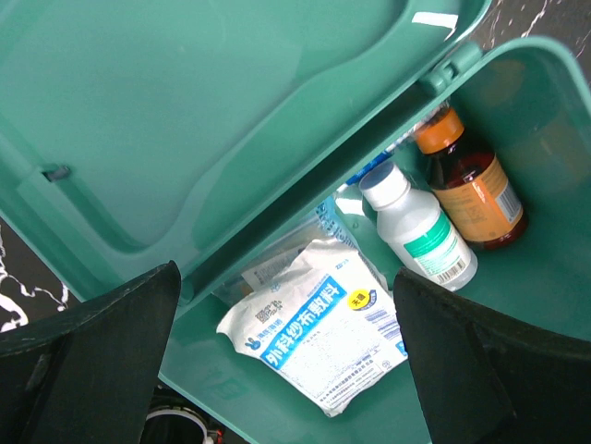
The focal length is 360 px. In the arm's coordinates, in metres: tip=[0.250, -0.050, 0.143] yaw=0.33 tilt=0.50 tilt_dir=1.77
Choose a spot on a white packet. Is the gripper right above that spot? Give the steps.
White packet: at (320, 324)
Spot straight below the gripper: (279, 225)
Gap right in the picture ≈ 0.024 m
Gap up in the picture ≈ -0.064 m
Picture right, in the arm's axes = (cos(yaw), sin(yaw)) = (cos(0.33), sin(0.33)) = (0.946, 0.324)
Picture up, in the arm's axes = (-sin(yaw), cos(yaw)) = (-0.324, 0.946)
Move = gap right · picture right + gap up · picture up = 0.024 · (0.946, 0.324) + (-0.064) · (-0.324, 0.946) = (0.043, -0.053) m
New position = tip + move = (0.250, -0.050) + (0.043, -0.053) = (0.293, -0.103) m
Length of the move = √(0.043² + (-0.053)²) = 0.068 m
Lined up (within 0.02 m)? 0.068 ≥ 0.02, so no
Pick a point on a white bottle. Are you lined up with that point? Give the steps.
White bottle: at (417, 230)
Spot straight below the gripper: (279, 225)
Gap right in the picture ≈ 0.091 m
Gap up in the picture ≈ -0.018 m
Picture right, in the arm's axes = (cos(yaw), sin(yaw)) = (cos(0.33), sin(0.33)) = (0.946, 0.324)
Picture up, in the arm's axes = (-sin(yaw), cos(yaw)) = (-0.324, 0.946)
Move = gap right · picture right + gap up · picture up = 0.091 · (0.946, 0.324) + (-0.018) · (-0.324, 0.946) = (0.092, 0.012) m
New position = tip + move = (0.250, -0.050) + (0.092, 0.012) = (0.342, -0.038) m
Length of the move = √(0.092² + 0.012²) = 0.093 m
Lined up (within 0.02 m)? 0.093 ≥ 0.02, so no
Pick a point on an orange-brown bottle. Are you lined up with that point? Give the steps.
Orange-brown bottle: at (468, 180)
Spot straight below the gripper: (279, 225)
Gap right in the picture ≈ 0.118 m
Gap up in the picture ≈ 0.015 m
Picture right, in the arm's axes = (cos(yaw), sin(yaw)) = (cos(0.33), sin(0.33)) = (0.946, 0.324)
Picture up, in the arm's axes = (-sin(yaw), cos(yaw)) = (-0.324, 0.946)
Move = gap right · picture right + gap up · picture up = 0.118 · (0.946, 0.324) + 0.015 · (-0.324, 0.946) = (0.107, 0.052) m
New position = tip + move = (0.250, -0.050) + (0.107, 0.052) = (0.357, 0.002) m
Length of the move = √(0.107² + 0.052²) = 0.119 m
Lined up (within 0.02 m)? 0.119 ≥ 0.02, so no
